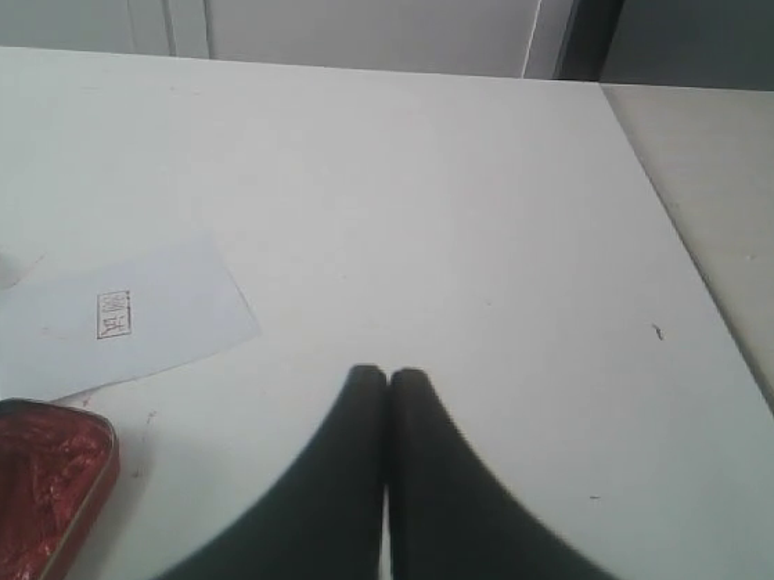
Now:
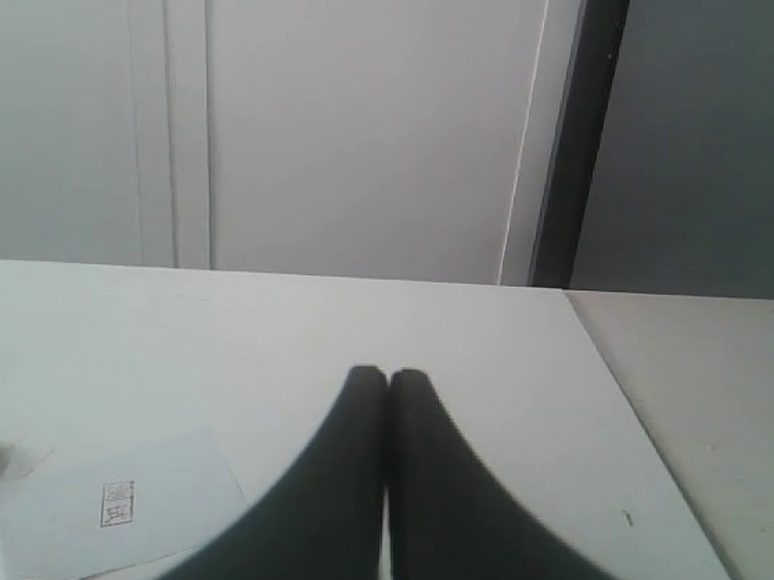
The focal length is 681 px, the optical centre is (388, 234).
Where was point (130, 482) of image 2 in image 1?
[126, 292]
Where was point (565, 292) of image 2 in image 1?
[601, 86]
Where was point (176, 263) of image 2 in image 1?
[170, 50]
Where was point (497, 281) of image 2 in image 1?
[521, 72]
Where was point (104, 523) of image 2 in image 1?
[101, 335]
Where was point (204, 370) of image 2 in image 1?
[200, 172]
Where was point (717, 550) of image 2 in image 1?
[751, 366]
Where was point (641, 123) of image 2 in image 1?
out of view
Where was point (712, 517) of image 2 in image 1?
[747, 332]
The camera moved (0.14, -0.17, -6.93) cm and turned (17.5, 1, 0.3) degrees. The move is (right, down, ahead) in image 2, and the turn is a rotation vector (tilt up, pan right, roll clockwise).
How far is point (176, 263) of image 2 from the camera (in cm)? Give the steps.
Same point in image 1: (170, 50)
Lens distortion: small
Without the rotation = (170, 50) rotated by (-17.5, -1, -0.3) degrees = (164, 263)
Shift in x = 164 - 176 = -12 px
Pixels from centre = 164 - 388 = -224 px
Depth = (focal length * move right - pixels from centre * move ahead) / shift = (681 * 0.14 - (-224) * (-6.93)) / (-12) = (95.34 - 1552.32) / (-12) = -1456.98 / (-12) = 121.4 cm
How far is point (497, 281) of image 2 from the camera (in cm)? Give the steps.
Same point in image 1: (521, 72)
Lens distortion: small
Without the rotation = (521, 72) rotated by (-17.5, -1, -0.3) degrees = (505, 283)
Shift in x = 505 - 497 = 8 px, too small to triangulate
Estimated depth ≈ 121.3 cm
